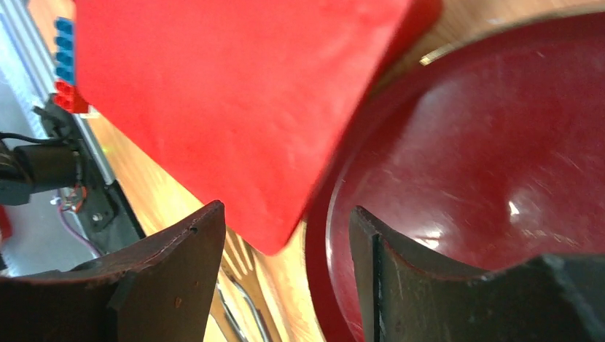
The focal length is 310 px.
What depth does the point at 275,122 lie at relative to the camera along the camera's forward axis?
184 millimetres

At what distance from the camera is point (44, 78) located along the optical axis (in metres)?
0.450

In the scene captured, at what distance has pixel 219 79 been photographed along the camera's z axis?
7.73 inches

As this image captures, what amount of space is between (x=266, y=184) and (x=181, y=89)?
0.090 metres

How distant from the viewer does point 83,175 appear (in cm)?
42.0

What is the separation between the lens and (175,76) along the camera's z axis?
0.214 meters

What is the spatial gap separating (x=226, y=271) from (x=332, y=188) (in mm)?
121

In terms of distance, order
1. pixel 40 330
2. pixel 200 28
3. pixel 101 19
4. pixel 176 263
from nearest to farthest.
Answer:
pixel 40 330
pixel 176 263
pixel 200 28
pixel 101 19

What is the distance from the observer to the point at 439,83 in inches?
7.66

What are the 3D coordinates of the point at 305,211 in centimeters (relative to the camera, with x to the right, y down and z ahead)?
(0.2, 2.5, 19.0)

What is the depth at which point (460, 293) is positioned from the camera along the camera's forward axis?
0.157ft

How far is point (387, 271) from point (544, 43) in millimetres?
163

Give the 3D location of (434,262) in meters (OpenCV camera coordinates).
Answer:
(0.032, 0.022, 0.077)

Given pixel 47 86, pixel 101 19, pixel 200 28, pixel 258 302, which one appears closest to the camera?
pixel 200 28

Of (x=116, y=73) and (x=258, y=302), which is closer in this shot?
(x=116, y=73)

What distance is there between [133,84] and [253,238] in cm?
14.9

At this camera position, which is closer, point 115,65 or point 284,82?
point 284,82

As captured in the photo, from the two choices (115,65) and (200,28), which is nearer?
(200,28)

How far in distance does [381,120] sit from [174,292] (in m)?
0.172

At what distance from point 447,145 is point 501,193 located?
43 millimetres

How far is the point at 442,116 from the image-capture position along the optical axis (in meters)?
0.198

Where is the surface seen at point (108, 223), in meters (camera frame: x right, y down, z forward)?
(-0.266, 0.073, 0.424)

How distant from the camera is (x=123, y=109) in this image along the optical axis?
247 mm
